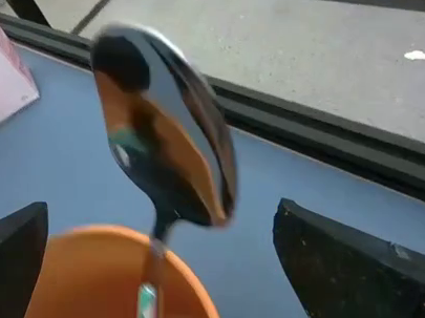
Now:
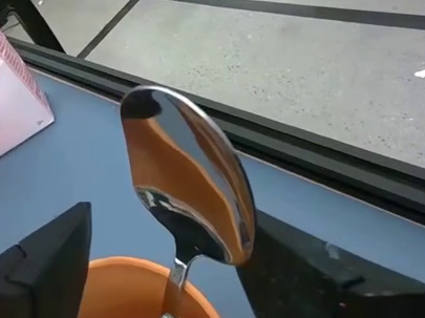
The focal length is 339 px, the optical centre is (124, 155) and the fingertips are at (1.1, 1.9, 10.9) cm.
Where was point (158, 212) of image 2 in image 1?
[133, 174]
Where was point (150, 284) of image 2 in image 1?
[131, 253]
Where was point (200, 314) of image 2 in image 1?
[184, 285]
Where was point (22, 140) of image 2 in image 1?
[6, 116]
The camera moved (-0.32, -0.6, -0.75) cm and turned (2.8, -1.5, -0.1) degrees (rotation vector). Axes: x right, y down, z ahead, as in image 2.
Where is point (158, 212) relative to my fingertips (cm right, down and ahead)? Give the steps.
In image 1: (133, 174)
Lens distortion: small
With the camera's turn undone = (133, 174) rotated by (-2.8, 1.5, 0.1) degrees = (142, 191)
Disparity in y = 191 - 212 = -21 px
Pixels from centre = 191 - 155 = 36 px
Depth = (focal length × move down - pixels from centre × move ahead) / disparity = (339 × (-0.6) - 36 × (-0.75)) / (-21) = (-203.4 - (-27)) / (-21) = -176.4 / (-21) = 8.4 cm
Right of the camera = (x - centre x) × depth / focal length = (158 - 124) × 8.4 / 339 = 0.8 cm
Down from the camera = (y - centre y) × depth / focal length = (212 - 155) × 8.4 / 339 = 1.4 cm
Offset = (right, down, depth) - fingertips = (0.8, 1.4, 8.4) - (1.1, 1.9, 10.9) = (-0.3, -0.5, -2.5) cm
Would the fingertips close on that exact spot? maybe
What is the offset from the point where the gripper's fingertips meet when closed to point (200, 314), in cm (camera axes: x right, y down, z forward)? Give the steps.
In image 1: (184, 285)
Lens distortion: small
With the camera's turn undone = (184, 285) rotated by (-2.8, 1.5, 0.1) degrees = (194, 305)
Disparity in y = 305 - 314 = -9 px, too small to triangulate
Depth by eye ≈ 9.8 cm
Right of the camera = (x - centre x) × depth / focal length = (200 - 124) × 9.8 / 339 = 2.2 cm
Down from the camera = (y - centre y) × depth / focal length = (314 - 155) × 9.8 / 339 = 4.6 cm
Offset = (right, down, depth) - fingertips = (2.2, 4.6, 9.8) - (1.1, 1.9, 10.9) = (1.1, 2.7, -1.1) cm
Would the fingertips close on that exact spot? no
